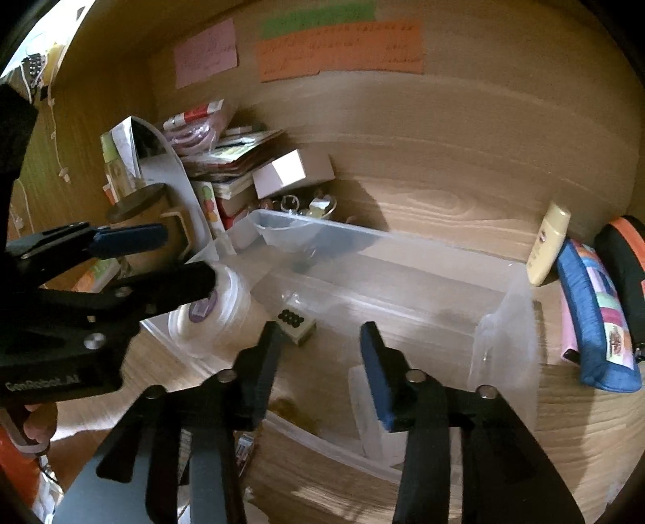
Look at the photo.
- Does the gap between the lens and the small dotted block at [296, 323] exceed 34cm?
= No.
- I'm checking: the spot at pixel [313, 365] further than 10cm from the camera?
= Yes.
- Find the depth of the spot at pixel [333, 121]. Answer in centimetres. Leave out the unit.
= 26.1
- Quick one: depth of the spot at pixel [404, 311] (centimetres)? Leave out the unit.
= 22.1
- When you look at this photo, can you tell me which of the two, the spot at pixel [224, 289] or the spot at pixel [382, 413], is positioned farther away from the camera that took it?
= spot at pixel [224, 289]
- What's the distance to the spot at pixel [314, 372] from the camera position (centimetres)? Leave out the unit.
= 18.5
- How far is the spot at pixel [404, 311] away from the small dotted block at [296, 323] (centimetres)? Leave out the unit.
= 9.9
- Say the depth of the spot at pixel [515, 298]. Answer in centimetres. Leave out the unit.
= 14.0
